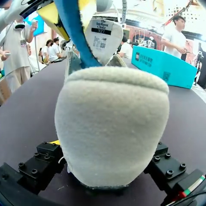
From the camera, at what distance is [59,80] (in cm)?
32.1

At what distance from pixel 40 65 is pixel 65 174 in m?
1.81

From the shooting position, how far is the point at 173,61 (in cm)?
25.8

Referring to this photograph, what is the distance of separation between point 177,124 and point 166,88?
0.628ft

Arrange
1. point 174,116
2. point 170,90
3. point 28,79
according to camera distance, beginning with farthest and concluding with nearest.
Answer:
point 28,79 > point 170,90 > point 174,116

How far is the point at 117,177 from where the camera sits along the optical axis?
0.04 meters

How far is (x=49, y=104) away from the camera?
202mm

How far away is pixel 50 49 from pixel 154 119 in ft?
9.33

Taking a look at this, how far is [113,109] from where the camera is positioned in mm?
39

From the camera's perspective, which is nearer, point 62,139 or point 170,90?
point 62,139

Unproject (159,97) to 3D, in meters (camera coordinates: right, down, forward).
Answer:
(0.028, -0.003, 0.039)

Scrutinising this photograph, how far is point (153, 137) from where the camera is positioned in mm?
42

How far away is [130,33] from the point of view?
4.67 m

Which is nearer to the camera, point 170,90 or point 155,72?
point 170,90

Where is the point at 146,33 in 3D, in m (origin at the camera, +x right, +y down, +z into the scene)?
(2.927, -4.664, 4.167)

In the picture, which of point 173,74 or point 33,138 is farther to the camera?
point 173,74

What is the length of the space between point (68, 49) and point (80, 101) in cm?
333.6

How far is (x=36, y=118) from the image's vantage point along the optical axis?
0.16 meters

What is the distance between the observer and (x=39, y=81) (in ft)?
1.08

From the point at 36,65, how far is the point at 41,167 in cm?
187.3

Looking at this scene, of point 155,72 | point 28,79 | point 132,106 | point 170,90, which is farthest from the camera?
point 28,79

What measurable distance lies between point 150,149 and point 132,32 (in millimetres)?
6968

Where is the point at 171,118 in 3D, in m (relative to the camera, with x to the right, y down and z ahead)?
(0.168, 0.036, 0.172)
